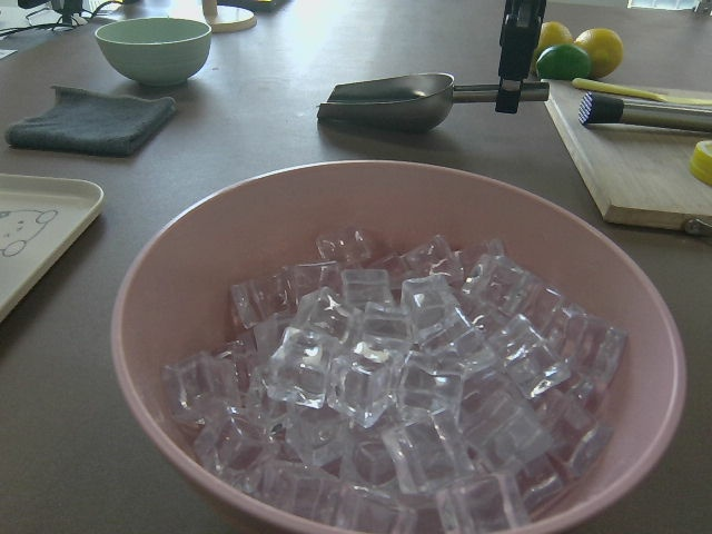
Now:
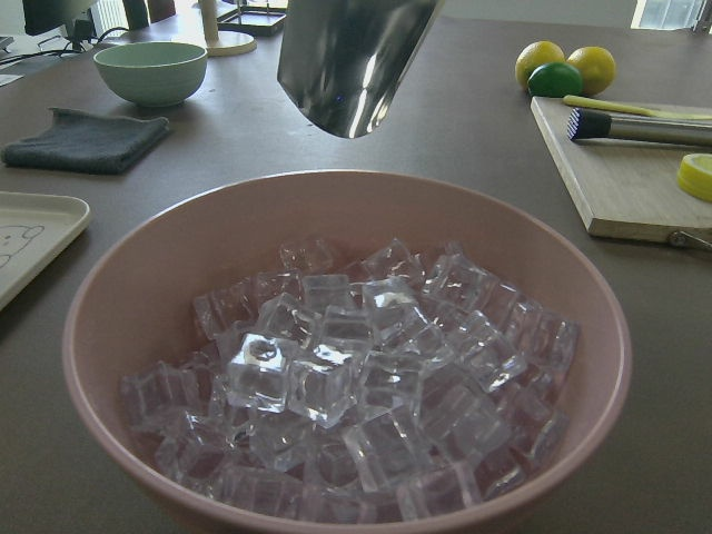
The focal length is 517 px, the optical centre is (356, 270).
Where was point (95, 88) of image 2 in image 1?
[94, 65]
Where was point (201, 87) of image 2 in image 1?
[205, 65]
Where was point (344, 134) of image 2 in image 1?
moved
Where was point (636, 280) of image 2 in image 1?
[654, 268]
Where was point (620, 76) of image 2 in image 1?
[626, 58]
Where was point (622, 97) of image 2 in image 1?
[629, 80]
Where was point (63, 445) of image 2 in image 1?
[100, 435]
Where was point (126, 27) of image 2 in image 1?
[120, 0]
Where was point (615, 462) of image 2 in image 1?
hidden
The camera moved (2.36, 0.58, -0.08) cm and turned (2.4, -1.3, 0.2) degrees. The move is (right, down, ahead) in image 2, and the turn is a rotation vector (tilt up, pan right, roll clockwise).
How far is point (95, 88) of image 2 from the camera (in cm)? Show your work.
In image 1: (94, 65)
Lens distortion: small
Without the rotation = (94, 65) rotated by (-2.4, 1.3, -0.2) degrees = (112, 93)
Disparity in x = 112 − 95 = 17 px
Pixels from centre = 112 − 356 = -244 px
Depth = (focal length × move right − pixels from centre × move ahead) ÷ disparity = (517 × 2.36 − (-244) × (-0.08)) ÷ 17 = (1220.12 − 19.52) ÷ 17 = 1200.6 ÷ 17 = 70.6 cm
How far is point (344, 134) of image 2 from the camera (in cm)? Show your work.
In image 1: it moved, so can't triangulate
Depth by eye ≈ 26.7 cm
